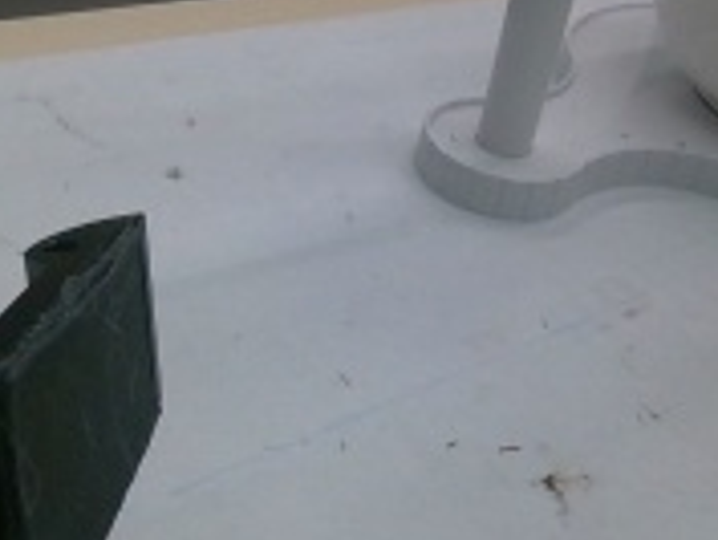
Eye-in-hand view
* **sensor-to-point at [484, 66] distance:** 38.5cm
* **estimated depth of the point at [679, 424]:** 23.1cm
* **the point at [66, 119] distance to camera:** 30.4cm
